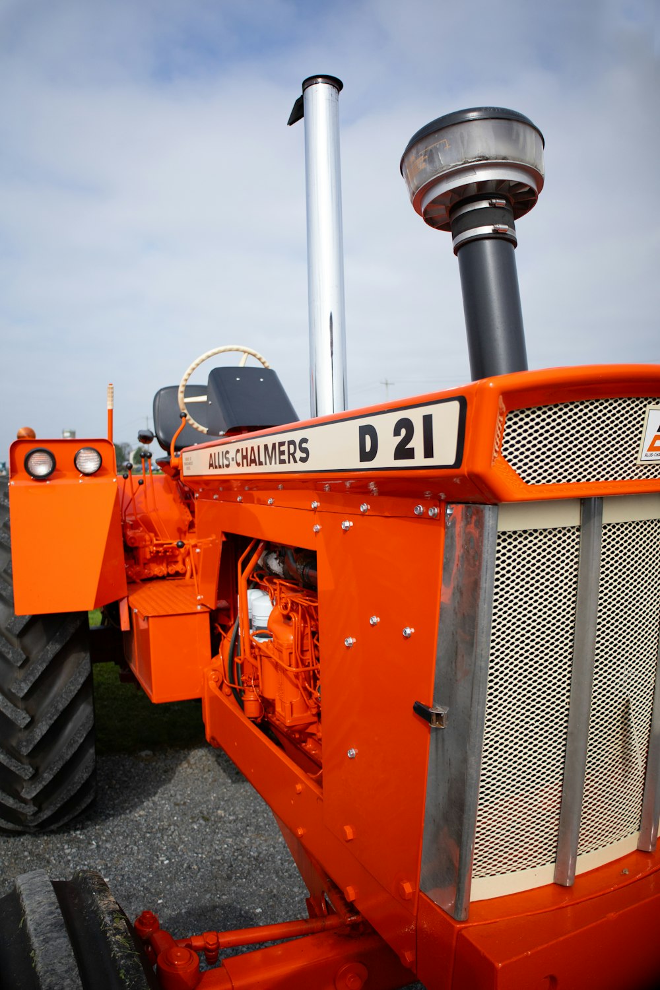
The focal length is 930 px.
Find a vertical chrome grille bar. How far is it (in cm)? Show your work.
Pixel: (459, 707)
Edge pixels: (447, 912), (471, 508)
Size in the image = √((471 - 447)² + (912 - 508)²) = 405 px
Actual size ≈ 66.8 cm
Depth = focal length × actual size / size in the image = 930 × 66.8 / 405 = 153.4 cm
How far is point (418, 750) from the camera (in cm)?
162.3
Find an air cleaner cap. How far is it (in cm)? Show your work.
Pixel: (473, 162)
Edge pixels: (404, 177), (542, 146)
Size in the image = √((542 - 404)² + (177 - 146)²) = 141 px
Actual size ≈ 32.0 cm
Depth = focal length × actual size / size in the image = 930 × 32.0 / 141 = 211.1 cm
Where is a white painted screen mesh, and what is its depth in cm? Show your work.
Pixel: (525, 701)
Edge pixels: (511, 870), (540, 532)
Size in the image = √((540 - 511)² + (870 - 532)²) = 339 px
Actual size ≈ 57.6 cm
Depth = focal length × actual size / size in the image = 930 × 57.6 / 339 = 158.0 cm
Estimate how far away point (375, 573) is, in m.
1.730
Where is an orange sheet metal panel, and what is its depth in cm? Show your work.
Pixel: (379, 684)
Edge pixels: (370, 509), (394, 895)
Size in the image = √((394 - 370)² + (895 - 509)²) = 387 px
Actual size ≈ 72.4 cm
Depth = focal length × actual size / size in the image = 930 × 72.4 / 387 = 174.0 cm
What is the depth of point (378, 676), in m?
1.739
